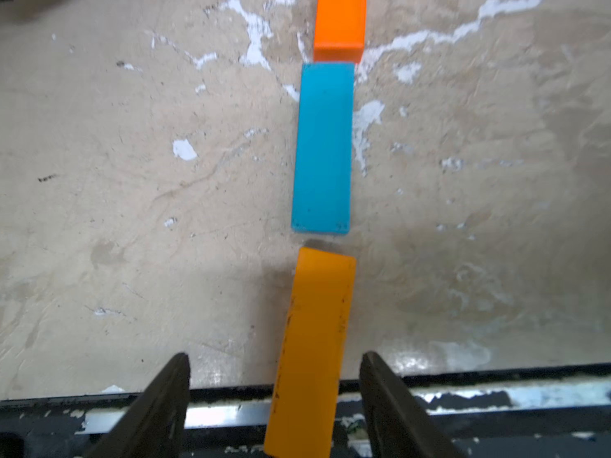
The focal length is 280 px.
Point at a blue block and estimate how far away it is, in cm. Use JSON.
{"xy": [323, 160], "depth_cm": 14.6}
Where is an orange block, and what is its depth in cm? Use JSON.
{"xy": [298, 434], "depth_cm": 12.2}
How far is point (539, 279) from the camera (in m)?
0.137
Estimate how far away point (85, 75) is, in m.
0.193
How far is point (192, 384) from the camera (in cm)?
14.7
